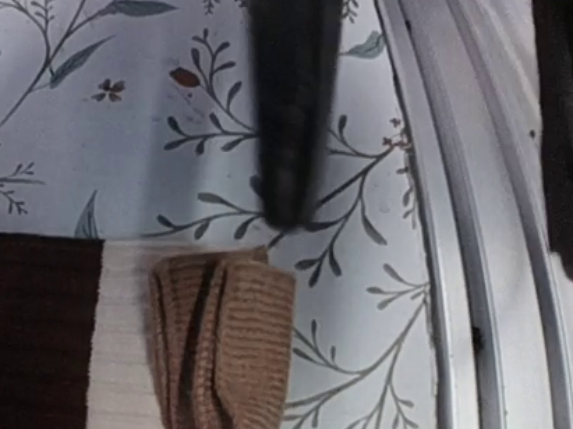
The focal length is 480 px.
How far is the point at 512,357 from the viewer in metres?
0.13

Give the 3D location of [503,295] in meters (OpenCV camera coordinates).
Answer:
(0.069, 0.025, 0.139)

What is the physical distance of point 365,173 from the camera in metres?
0.15

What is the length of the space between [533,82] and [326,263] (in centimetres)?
14.5

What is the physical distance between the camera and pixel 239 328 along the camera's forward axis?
0.10m

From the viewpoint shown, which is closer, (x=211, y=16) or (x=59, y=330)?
(x=59, y=330)

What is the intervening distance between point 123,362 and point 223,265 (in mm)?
34

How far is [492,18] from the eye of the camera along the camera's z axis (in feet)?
0.71

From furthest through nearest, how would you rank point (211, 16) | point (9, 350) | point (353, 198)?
point (211, 16)
point (353, 198)
point (9, 350)

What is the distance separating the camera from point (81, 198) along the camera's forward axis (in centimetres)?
12.3

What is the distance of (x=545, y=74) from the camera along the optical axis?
7.8 centimetres

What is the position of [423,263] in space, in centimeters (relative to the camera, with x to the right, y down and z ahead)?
(4.1, 1.4, 13.7)

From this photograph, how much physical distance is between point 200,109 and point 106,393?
3.55 inches

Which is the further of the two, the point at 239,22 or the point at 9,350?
the point at 239,22

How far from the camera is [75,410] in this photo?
0.311ft

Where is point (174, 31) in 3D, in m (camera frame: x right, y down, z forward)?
(-0.040, -0.068, 0.163)

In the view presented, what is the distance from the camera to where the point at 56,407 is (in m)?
0.09

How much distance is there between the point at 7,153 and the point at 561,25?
144 mm

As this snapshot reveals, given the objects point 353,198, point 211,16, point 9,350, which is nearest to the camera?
point 9,350

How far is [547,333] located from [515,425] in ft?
0.11

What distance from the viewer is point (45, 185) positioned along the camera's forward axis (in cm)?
12.2

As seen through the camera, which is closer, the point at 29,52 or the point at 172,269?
the point at 172,269

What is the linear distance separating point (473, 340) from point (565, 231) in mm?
77
